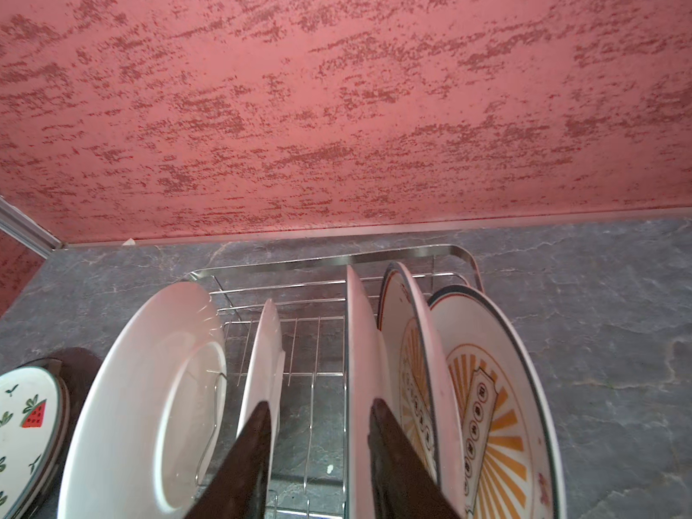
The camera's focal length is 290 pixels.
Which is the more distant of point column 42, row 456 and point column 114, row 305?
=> point column 114, row 305
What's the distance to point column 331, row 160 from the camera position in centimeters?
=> approximately 38.1 cm
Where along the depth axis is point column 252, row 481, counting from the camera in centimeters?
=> approximately 7.0 cm
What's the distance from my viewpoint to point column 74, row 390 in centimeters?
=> approximately 35.2 cm
